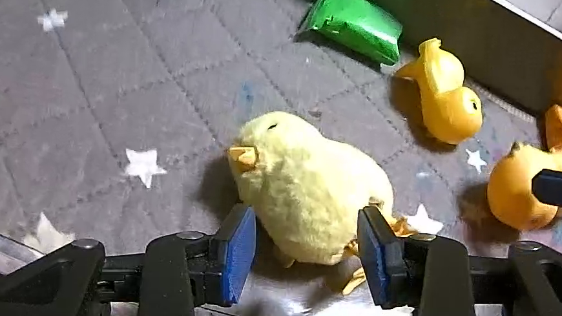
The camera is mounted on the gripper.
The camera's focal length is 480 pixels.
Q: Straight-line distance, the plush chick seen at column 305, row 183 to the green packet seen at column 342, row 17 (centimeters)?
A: 16.6 cm
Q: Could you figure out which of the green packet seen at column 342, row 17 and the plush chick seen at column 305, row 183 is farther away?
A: The green packet
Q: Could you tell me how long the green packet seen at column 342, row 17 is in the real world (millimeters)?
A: 66 mm
